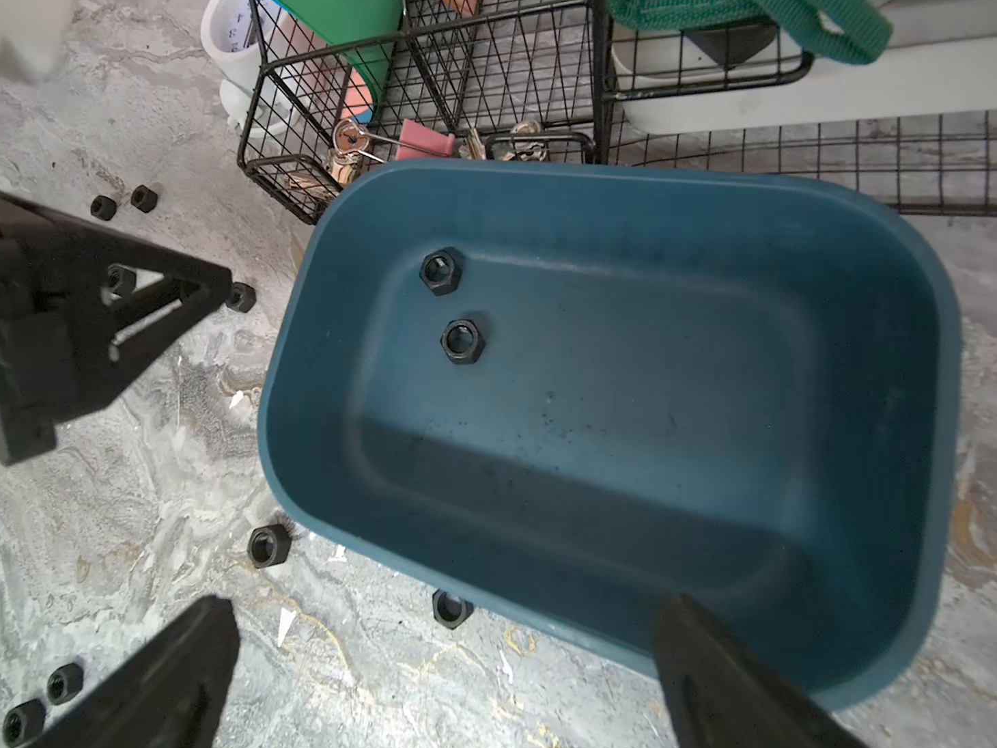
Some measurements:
<question>Tell me how wide the dark teal storage box near x=694, y=430 is.
a: 16.8 cm b: 24.0 cm</question>
<answer>a</answer>
<question>For this photo, is the nut near x=440, y=270 or the dark teal storage box near x=694, y=430 closer to the camera?
a: the nut b: the dark teal storage box</question>
<answer>b</answer>
